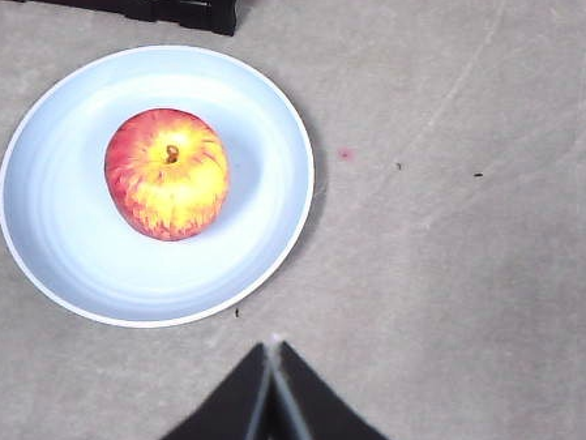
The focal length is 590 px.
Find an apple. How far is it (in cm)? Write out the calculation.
Pixel: (166, 166)
Opposite edges: (166, 109), (166, 240)
Apparent size = 240 − 109 = 131 px
Real size ≈ 7.6 cm
Depth = focal length × real size / apparent size = 590 × 7.6 / 131 = 34.2 cm
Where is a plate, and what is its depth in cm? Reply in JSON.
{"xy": [120, 277], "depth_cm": 37.4}
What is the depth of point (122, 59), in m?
0.404
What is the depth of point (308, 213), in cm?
38.8
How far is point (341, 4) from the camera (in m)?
0.449
